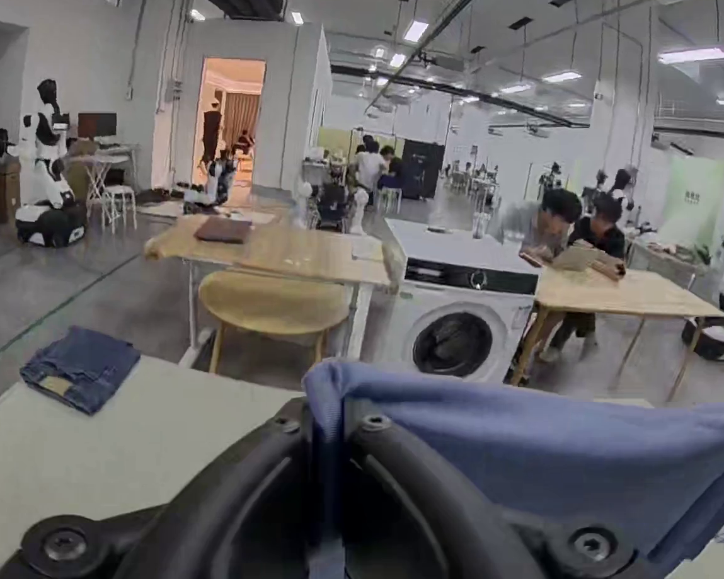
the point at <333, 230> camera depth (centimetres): 262.5
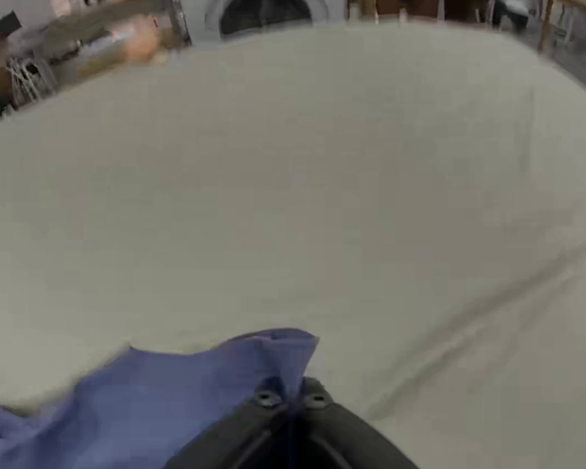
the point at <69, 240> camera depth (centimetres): 27.6
